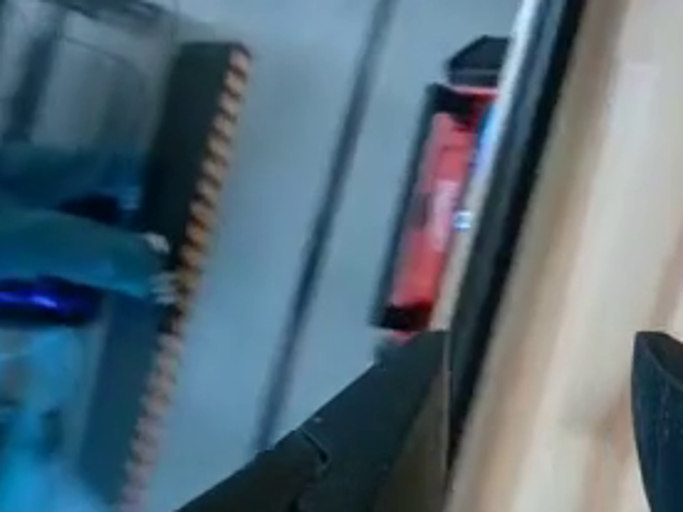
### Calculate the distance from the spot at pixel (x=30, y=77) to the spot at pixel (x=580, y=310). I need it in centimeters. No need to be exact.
Looks like 303 centimeters.

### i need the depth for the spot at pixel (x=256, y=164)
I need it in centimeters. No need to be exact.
The depth is 231 centimeters.

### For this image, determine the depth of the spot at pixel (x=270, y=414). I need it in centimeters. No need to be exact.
That's 205 centimeters.

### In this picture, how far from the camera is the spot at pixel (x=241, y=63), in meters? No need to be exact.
Somewhere near 2.47 meters.

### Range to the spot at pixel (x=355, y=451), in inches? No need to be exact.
Roughly 3 inches from the viewpoint.

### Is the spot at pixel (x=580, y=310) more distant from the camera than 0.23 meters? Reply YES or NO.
YES

